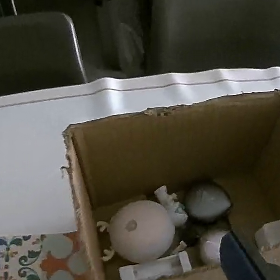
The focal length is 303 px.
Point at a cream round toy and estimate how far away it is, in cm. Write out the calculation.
Location: (143, 229)
Opposite edges: (109, 238), (175, 224)
Apparent span = √((175 - 109)² + (238 - 224)²) = 67 px
Actual span ≈ 7.2 cm
Distance = focal length · actual span / apparent span = 303 · 7.2 / 67 = 32.6 cm
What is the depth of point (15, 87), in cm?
59.0
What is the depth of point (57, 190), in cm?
40.8
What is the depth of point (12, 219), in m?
0.39
